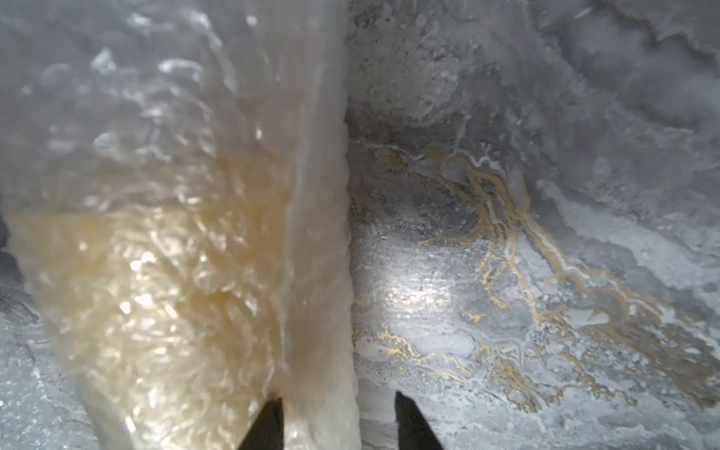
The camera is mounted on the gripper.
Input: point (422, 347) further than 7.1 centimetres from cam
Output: yes
